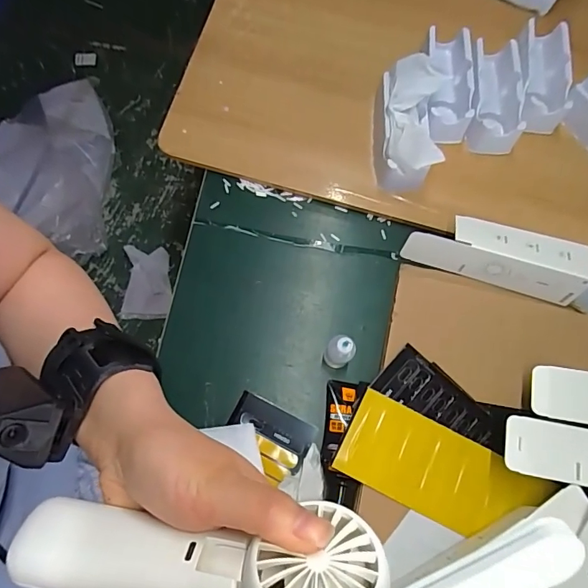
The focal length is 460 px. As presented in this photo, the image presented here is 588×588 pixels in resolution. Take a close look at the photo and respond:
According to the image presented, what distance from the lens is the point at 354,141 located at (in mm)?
701

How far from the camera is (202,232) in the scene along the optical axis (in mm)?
667

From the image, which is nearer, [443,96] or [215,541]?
[215,541]

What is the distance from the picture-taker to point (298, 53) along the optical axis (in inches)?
29.22

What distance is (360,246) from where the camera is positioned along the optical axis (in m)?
0.676

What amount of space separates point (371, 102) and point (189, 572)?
0.697 m

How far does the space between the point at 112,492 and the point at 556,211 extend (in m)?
0.710

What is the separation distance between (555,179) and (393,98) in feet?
0.905

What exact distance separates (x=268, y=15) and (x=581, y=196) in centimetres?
57.2

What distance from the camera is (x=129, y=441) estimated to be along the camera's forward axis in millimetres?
202

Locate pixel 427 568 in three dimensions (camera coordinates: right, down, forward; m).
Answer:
(0.157, 0.323, 0.522)

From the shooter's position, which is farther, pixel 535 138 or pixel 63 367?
pixel 535 138

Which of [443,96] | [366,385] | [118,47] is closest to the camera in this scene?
[366,385]

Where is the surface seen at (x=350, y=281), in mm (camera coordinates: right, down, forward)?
(80, -16, 645)

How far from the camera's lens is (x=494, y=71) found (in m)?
0.730

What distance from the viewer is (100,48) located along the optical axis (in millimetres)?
1523

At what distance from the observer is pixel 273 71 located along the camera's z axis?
2.403ft

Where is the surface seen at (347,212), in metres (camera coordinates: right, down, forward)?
(0.079, -0.121, 0.686)

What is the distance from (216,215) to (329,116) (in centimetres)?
23.7

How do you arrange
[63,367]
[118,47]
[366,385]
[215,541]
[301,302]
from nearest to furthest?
[215,541] < [63,367] < [366,385] < [301,302] < [118,47]

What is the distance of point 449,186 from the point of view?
2.276ft

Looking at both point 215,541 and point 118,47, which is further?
point 118,47

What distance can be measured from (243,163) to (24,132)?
1045 mm
